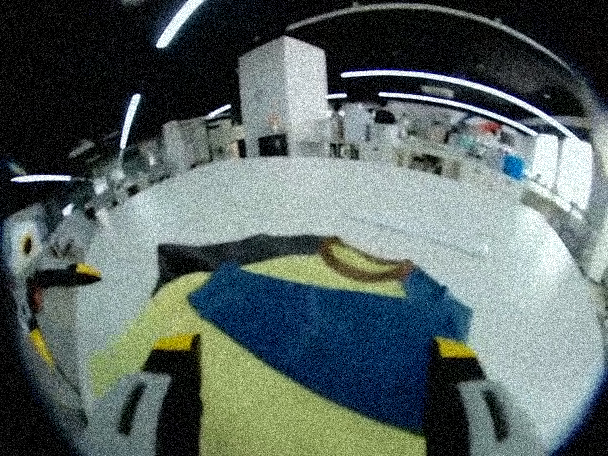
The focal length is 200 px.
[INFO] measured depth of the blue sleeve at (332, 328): 16.8 centimeters
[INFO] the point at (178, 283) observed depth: 23.5 centimeters
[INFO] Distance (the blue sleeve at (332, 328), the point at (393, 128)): 232.1 centimeters
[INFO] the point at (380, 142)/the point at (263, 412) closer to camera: the point at (263, 412)
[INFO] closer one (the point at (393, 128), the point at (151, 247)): the point at (151, 247)
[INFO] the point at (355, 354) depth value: 14.5 centimeters
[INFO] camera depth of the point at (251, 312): 19.1 centimeters
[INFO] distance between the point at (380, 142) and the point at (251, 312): 227.2 centimeters
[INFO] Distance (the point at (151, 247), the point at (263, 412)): 40.1 centimeters
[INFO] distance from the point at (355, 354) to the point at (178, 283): 24.4 centimeters
